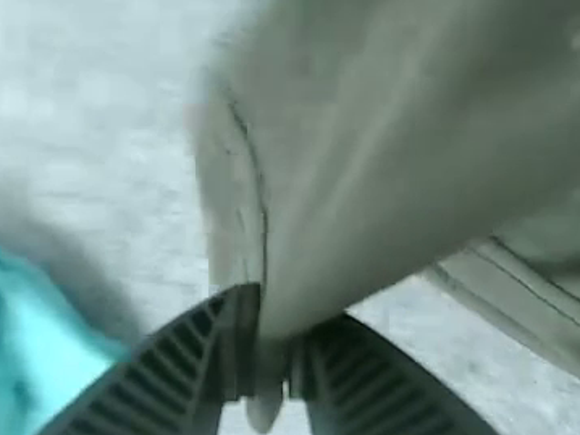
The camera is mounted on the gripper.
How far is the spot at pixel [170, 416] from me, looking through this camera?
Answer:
10.1 centimeters
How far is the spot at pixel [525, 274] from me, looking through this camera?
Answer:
20.3 centimeters
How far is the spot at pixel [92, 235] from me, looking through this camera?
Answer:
24.8 centimeters
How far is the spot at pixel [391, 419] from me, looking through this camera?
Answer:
10.0 centimeters
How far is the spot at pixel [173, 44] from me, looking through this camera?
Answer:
22.6 centimeters
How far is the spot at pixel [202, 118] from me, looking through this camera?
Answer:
22.7 centimeters
